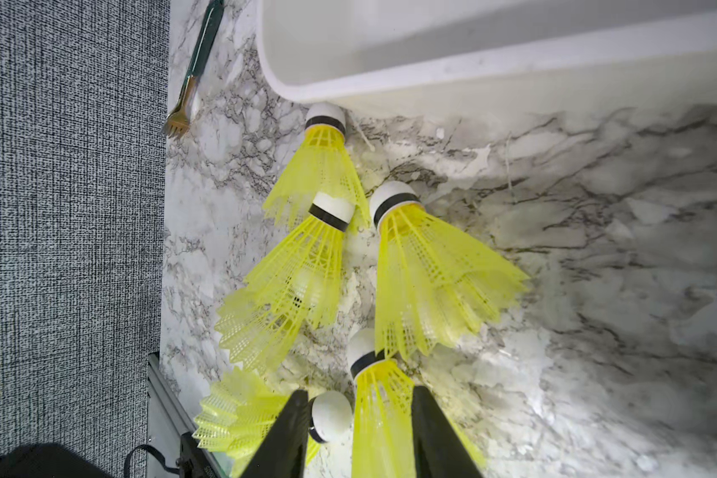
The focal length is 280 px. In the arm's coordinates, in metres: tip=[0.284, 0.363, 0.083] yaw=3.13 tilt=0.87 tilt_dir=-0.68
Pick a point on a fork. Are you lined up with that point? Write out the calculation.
Fork: at (177, 124)
Going straight down, the gripper lands at: (450, 356)
Error right in the picture ≈ -0.380 m
Error up in the picture ≈ 0.216 m
Picture right, in the arm's axes = (cos(yaw), sin(yaw)) = (cos(3.13), sin(3.13)) = (-1.000, 0.012)
Picture up, in the arm's axes = (-sin(yaw), cos(yaw)) = (-0.012, -1.000)
Move = error right × picture right + error up × picture up = -0.380 × (-1.000, 0.012) + 0.216 × (-0.012, -1.000) = (0.377, -0.221) m
New position = tip + move = (0.284, 0.363) + (0.377, -0.221) = (0.661, 0.142) m
Distance to move = √(0.377² + (-0.221)²) = 0.437 m
Lined up (within 0.02 m)? 0.437 ≥ 0.02, so no
